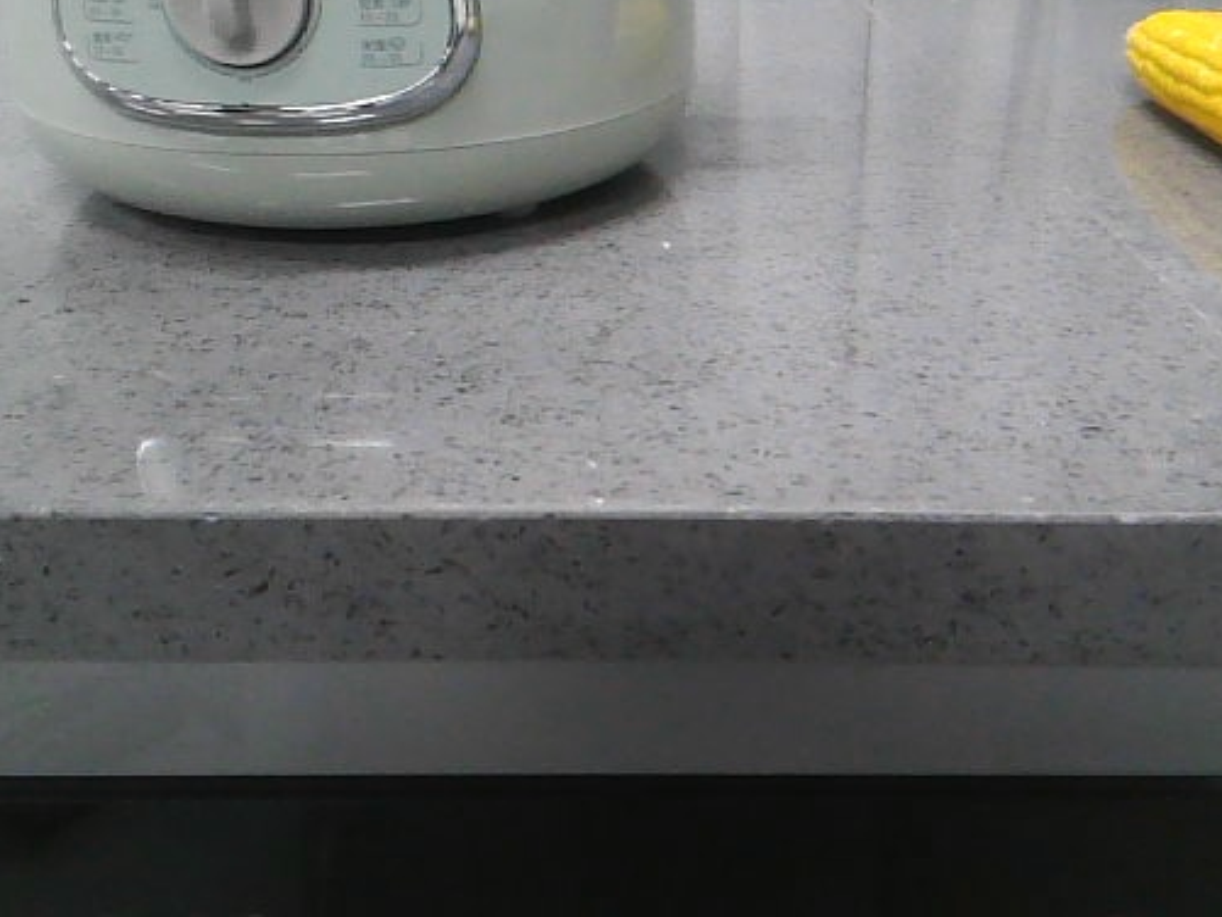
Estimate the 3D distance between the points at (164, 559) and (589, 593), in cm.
9.1
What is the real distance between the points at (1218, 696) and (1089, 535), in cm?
7.9
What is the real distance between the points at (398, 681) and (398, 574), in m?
0.049
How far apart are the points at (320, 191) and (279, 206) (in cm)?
1.4
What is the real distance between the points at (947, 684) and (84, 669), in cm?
20.9
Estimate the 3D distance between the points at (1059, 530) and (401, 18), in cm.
21.6
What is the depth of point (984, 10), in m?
0.847
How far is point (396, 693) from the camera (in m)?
0.293
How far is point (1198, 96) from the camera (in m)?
0.463
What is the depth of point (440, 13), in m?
0.336
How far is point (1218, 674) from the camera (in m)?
0.291
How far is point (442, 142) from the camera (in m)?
0.356
